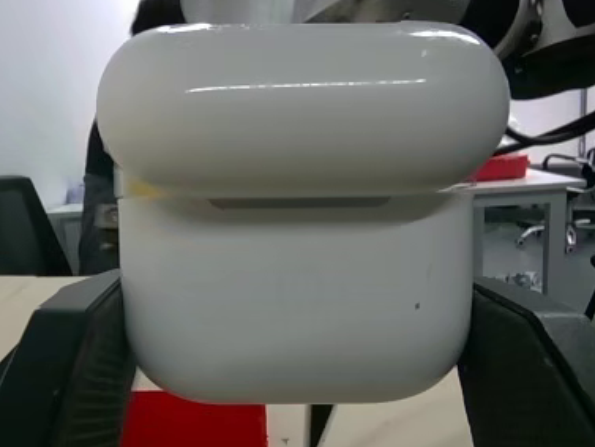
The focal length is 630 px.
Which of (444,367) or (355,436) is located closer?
(444,367)

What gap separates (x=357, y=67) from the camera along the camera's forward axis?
75 mm

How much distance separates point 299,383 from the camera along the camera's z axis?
0.086 m

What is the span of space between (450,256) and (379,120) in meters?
0.022

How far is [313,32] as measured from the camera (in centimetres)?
7.7

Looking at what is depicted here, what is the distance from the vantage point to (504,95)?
0.078m

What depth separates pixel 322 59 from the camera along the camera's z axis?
0.075 metres

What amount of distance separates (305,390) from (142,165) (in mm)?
39

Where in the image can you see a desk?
[534,188]

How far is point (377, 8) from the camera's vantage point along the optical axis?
0.798 feet

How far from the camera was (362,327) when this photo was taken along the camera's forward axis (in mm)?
84

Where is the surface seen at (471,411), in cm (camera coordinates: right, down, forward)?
(2.5, 2.7, 8.9)

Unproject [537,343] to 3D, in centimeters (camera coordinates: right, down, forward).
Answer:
(2.8, 1.4, 7.3)

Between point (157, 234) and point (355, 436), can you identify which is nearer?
point (157, 234)

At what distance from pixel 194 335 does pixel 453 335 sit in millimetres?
35

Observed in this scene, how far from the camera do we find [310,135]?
0.244 feet

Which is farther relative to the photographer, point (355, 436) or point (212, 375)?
point (355, 436)
